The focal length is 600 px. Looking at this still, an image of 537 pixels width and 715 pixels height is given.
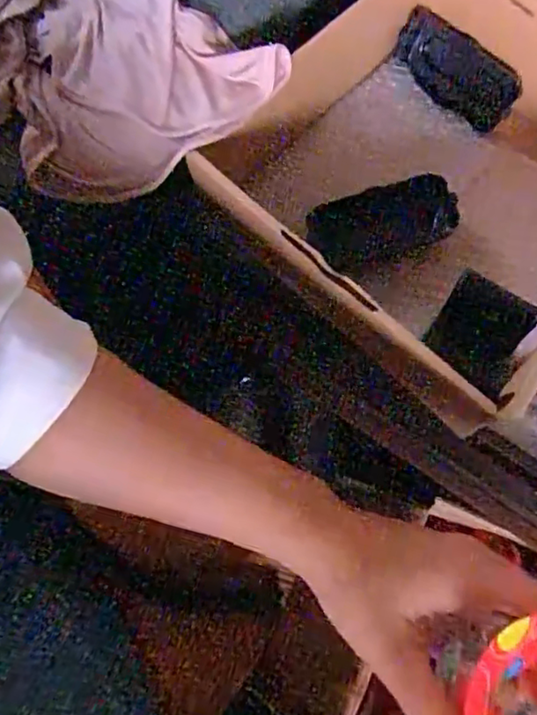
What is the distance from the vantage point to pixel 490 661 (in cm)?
24.4

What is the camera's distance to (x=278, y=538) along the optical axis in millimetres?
291

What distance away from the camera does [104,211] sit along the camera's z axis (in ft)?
1.28

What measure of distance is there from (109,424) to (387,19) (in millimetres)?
432

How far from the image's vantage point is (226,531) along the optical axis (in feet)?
0.97

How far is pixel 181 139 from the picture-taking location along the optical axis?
387mm

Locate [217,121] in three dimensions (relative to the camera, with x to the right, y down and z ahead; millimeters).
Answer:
(-35, -158, 389)

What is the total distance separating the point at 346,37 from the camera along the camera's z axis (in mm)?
537

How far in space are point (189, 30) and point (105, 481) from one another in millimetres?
290

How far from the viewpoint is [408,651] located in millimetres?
265

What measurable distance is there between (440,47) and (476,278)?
235 millimetres

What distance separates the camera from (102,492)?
0.990ft

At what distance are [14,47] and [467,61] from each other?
0.34 metres

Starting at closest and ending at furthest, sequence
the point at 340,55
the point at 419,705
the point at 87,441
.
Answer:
the point at 419,705
the point at 87,441
the point at 340,55

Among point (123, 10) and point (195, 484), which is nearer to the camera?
point (195, 484)

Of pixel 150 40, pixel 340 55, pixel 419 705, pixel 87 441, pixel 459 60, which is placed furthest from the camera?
pixel 340 55

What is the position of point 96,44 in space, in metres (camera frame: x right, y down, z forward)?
(-0.115, -0.209, 0.387)

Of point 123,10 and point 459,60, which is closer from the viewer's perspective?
point 123,10

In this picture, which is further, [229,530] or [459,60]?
[459,60]

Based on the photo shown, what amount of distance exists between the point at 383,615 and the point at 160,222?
262 millimetres

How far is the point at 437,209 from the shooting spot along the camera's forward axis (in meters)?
0.43

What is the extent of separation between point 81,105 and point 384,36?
0.30m

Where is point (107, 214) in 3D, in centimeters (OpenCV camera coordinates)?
(-10.4, -9.4, 39.0)
